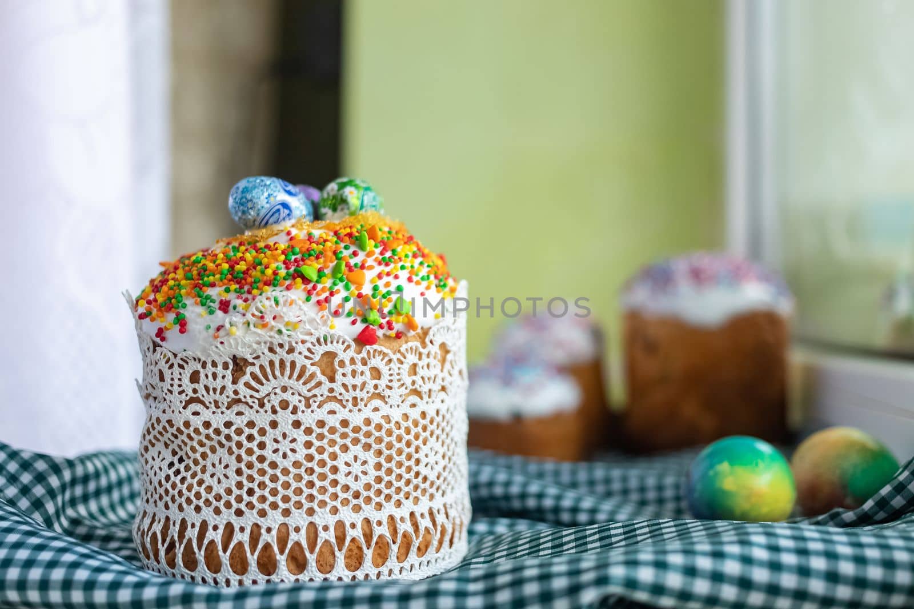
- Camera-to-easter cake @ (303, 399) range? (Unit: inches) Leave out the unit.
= 18.4
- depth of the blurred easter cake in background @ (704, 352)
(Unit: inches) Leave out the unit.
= 31.7
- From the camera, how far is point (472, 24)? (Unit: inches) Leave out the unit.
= 41.4
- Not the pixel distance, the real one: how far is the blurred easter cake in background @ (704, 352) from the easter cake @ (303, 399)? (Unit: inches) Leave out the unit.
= 16.0
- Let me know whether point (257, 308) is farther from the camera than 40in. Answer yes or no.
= no
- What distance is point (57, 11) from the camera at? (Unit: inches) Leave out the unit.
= 26.2
